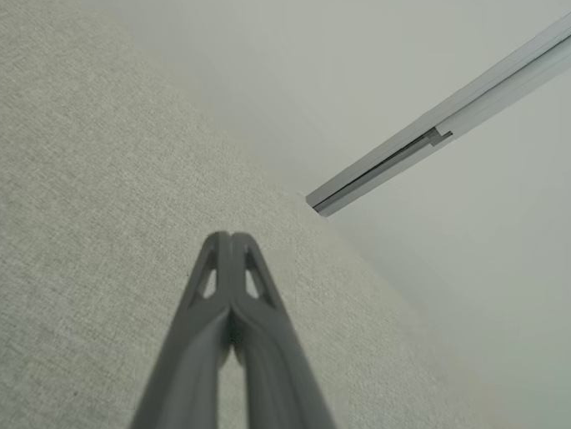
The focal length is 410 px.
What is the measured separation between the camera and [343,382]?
0.29 metres

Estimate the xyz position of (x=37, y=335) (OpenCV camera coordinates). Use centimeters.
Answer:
(-9.7, 4.8, 15.0)

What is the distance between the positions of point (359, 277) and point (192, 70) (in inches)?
17.97

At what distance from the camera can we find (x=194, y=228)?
0.854 ft

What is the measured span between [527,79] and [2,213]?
721 mm

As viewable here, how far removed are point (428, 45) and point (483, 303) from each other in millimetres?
566

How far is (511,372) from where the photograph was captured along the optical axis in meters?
1.04

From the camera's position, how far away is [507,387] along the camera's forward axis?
3.496 ft

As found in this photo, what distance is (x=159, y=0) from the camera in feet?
2.04

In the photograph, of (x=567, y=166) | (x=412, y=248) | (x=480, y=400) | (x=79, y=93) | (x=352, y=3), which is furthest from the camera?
(x=412, y=248)

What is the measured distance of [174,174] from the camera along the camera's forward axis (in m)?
0.28

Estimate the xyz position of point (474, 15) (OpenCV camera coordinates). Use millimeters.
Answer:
(271, -287, 612)

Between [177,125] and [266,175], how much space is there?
0.12 m

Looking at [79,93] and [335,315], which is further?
[335,315]

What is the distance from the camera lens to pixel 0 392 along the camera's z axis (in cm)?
13.1

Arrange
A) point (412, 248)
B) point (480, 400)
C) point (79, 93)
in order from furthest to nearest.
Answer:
point (412, 248) > point (480, 400) > point (79, 93)

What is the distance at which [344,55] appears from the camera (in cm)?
65.2

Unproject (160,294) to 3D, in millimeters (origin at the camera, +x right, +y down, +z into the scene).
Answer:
(-65, 41, 208)

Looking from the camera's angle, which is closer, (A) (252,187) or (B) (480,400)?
(A) (252,187)

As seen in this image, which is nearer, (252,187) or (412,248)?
(252,187)

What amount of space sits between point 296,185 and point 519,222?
41.8 centimetres

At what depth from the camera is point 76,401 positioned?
149 millimetres

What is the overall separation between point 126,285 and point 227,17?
1.824 ft
